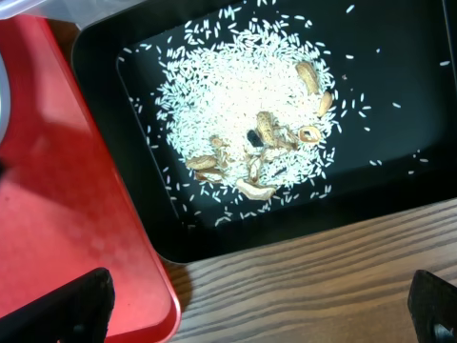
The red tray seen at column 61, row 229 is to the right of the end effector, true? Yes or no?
No
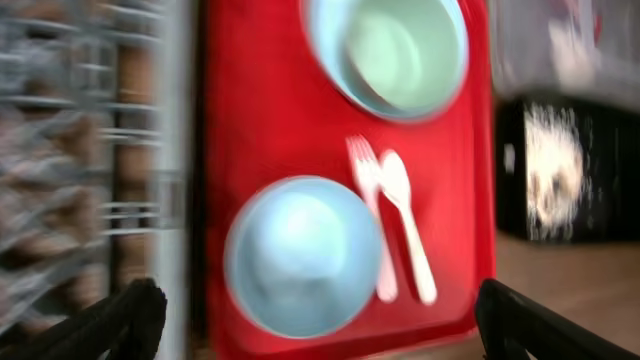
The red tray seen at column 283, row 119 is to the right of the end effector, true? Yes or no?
No
